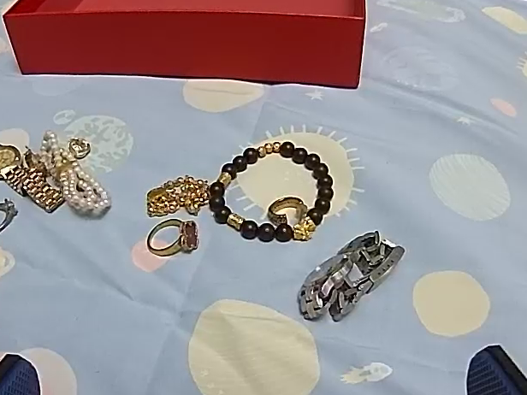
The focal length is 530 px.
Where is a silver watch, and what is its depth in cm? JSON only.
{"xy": [347, 286], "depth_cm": 21.8}
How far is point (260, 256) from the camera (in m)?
0.24
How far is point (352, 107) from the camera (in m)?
0.31
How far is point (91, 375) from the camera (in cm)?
19.9
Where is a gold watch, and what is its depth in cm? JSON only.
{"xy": [18, 168], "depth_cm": 28.0}
